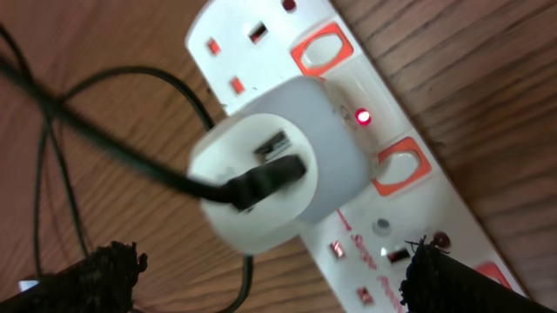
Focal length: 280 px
Q1. To point directly at the white adapter, which way does the arm need to shift in the wrist camera view, upward or downward?
a) up
b) down
A1. a

